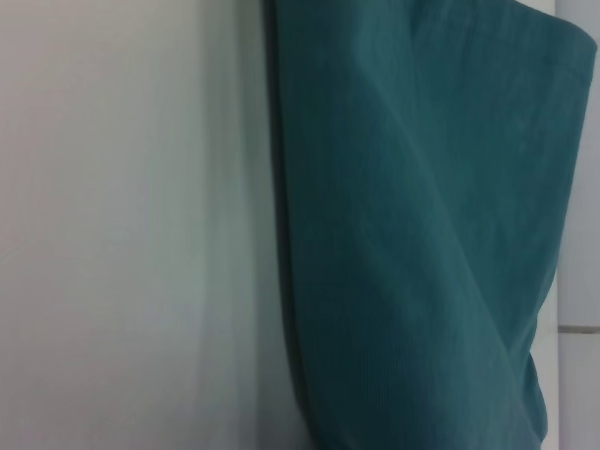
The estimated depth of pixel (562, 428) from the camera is 27 inches.
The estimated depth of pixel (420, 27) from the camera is 9 inches.
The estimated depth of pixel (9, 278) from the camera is 4 inches.
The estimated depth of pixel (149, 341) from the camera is 5 inches.
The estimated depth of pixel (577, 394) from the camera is 27 inches.
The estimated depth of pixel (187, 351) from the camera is 6 inches.
